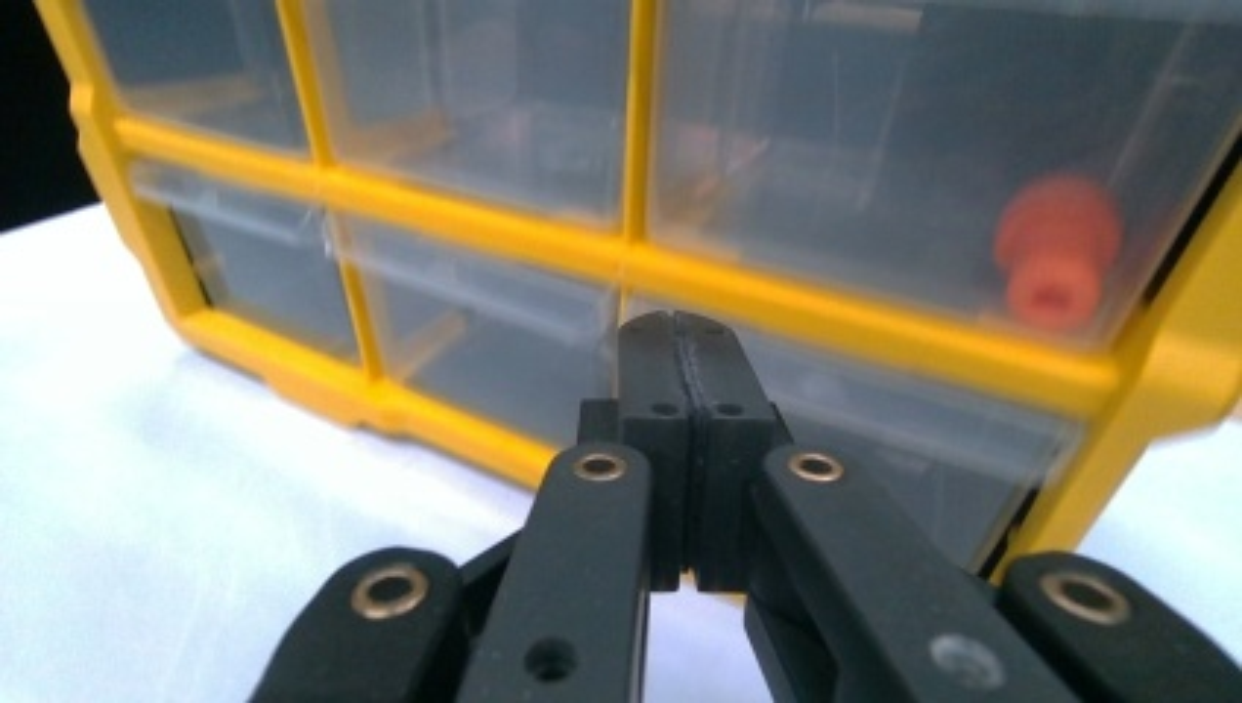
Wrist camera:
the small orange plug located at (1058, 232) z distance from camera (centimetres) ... 13.2
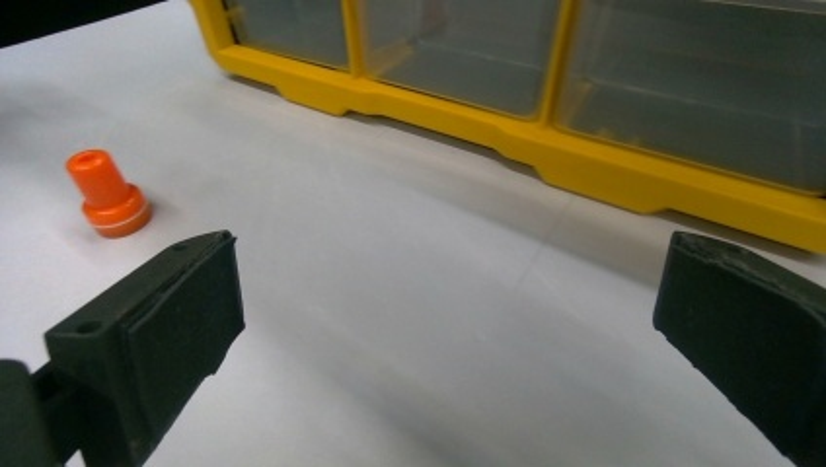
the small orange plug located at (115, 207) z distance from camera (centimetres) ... 19.6
